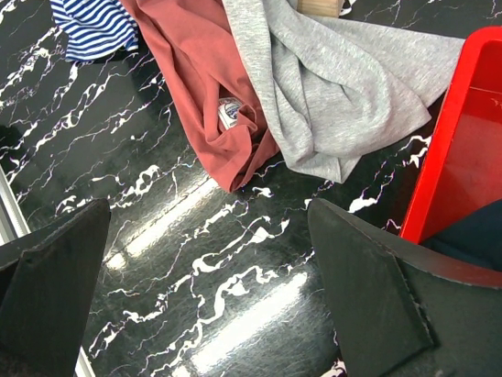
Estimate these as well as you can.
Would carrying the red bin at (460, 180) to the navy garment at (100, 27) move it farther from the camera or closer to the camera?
farther

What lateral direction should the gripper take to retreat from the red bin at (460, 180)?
left

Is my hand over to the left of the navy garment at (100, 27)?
no

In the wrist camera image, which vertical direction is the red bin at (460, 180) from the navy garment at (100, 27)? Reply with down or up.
down

